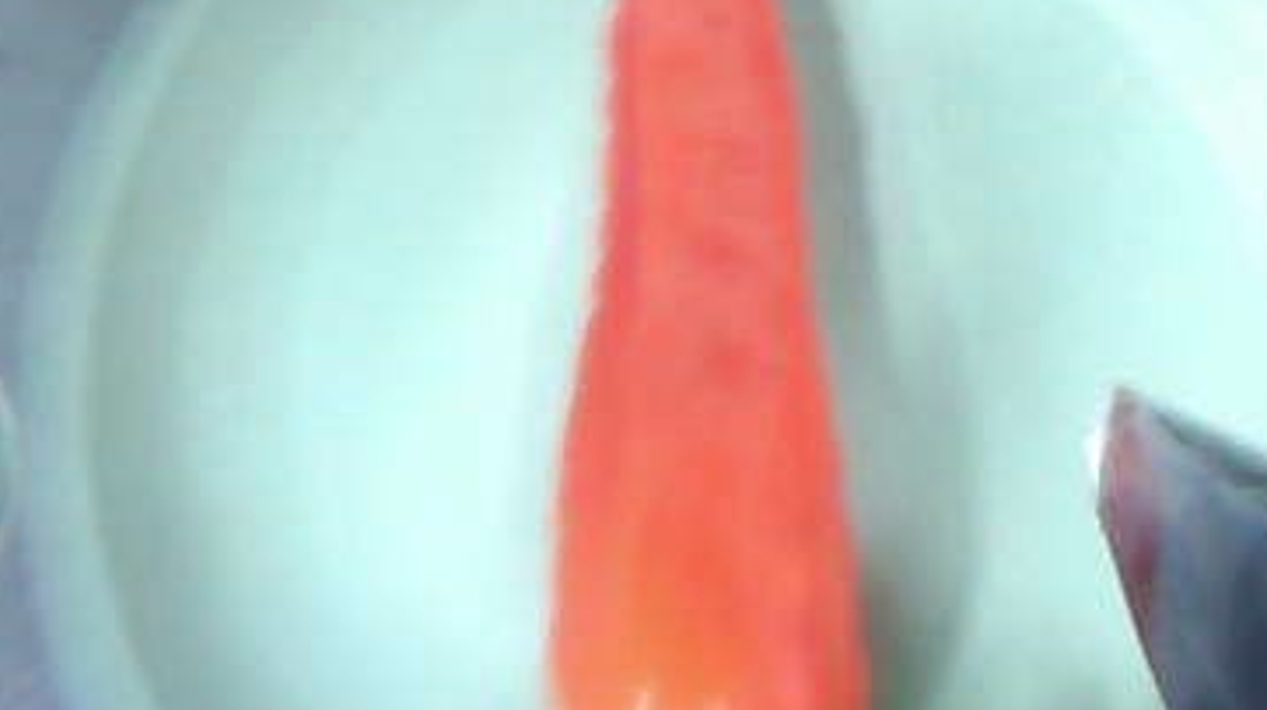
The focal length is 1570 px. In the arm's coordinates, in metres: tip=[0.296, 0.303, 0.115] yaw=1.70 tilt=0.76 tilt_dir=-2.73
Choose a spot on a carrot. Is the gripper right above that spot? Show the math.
Carrot: pixel (712, 344)
Spot straight below the gripper: (684, 511)
Error right in the picture ≈ 0.004 m
Error up in the picture ≈ 0.021 m
Picture right, in the arm's axes = (cos(yaw), sin(yaw)) = (cos(1.70), sin(1.70)) = (-0.129, 0.992)
Picture up, in the arm's axes = (-sin(yaw), cos(yaw)) = (-0.992, -0.129)
Move = error right · picture right + error up · picture up = 0.004 · (-0.129, 0.992) + 0.021 · (-0.992, -0.129) = (-0.021, 0.001) m
Target = tip + move = (0.296, 0.303) + (-0.021, 0.001) = (0.275, 0.304) m
Length of the move = √((-0.021)² + 0.001²) = 0.021 m
Lined up (within 0.02 m)? 0.021 ≥ 0.02, so no
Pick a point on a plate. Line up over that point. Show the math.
Plate: pixel (323, 309)
Spot straight below the gripper: (684, 511)
Error right in the picture ≈ -0.063 m
Error up in the picture ≈ 0.036 m
Picture right, in the arm's axes = (cos(yaw), sin(yaw)) = (cos(1.70), sin(1.70)) = (-0.129, 0.992)
Picture up, in the arm's axes = (-sin(yaw), cos(yaw)) = (-0.992, -0.129)
Move = error right · picture right + error up · picture up = -0.063 · (-0.129, 0.992) + 0.036 · (-0.992, -0.129) = (-0.028, -0.067) m
Target = tip + move = (0.296, 0.303) + (-0.028, -0.067) = (0.268, 0.236) m
Length of the move = √((-0.028)² + (-0.067)²) = 0.073 m
Lined up to begin with (within 0.02 m)? 0.073 ≥ 0.02, so no
